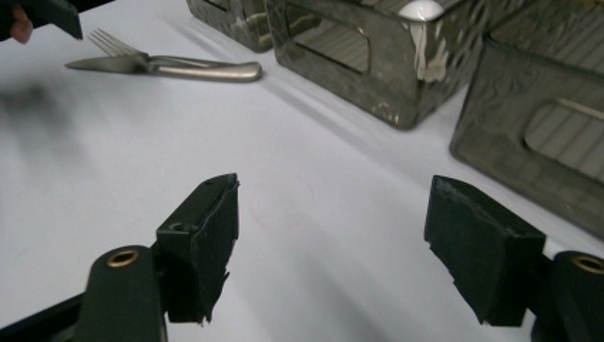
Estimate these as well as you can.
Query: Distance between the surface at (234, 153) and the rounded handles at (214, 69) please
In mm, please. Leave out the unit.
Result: 110
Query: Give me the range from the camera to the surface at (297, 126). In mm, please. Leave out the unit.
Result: 229
